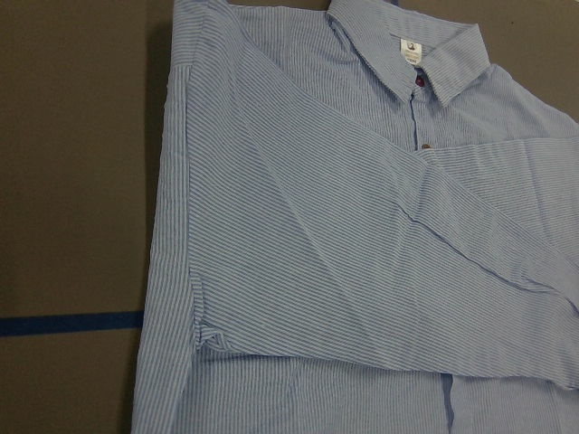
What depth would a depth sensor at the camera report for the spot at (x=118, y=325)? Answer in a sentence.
Looking through the camera, the spot at (x=118, y=325) is about 24.7 cm away.

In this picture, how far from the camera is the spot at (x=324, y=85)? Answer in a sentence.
The depth of the spot at (x=324, y=85) is 35.4 cm.

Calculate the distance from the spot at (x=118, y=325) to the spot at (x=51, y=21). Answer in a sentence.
The straight-line distance between the spot at (x=118, y=325) and the spot at (x=51, y=21) is 19.8 cm.

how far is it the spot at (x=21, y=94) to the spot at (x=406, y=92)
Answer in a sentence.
The distance separating the spot at (x=21, y=94) and the spot at (x=406, y=92) is roughly 29.9 cm.

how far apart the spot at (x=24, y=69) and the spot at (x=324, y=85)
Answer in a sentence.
A straight line from the spot at (x=24, y=69) to the spot at (x=324, y=85) would be 21.6 cm long.

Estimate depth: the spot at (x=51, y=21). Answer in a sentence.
The distance from the camera to the spot at (x=51, y=21) is 26.8 cm.

